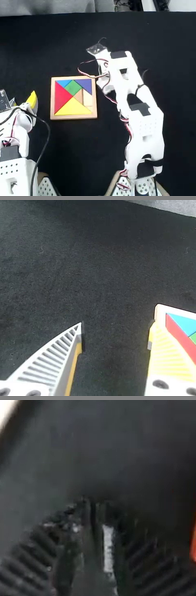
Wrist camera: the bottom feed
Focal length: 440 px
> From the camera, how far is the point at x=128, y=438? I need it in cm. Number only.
10.5
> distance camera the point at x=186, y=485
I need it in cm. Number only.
11.2
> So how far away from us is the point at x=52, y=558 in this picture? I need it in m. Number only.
0.106
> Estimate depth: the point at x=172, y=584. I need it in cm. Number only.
10.0
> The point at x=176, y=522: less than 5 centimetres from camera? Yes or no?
no
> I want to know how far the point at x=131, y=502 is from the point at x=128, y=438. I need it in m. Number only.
0.019
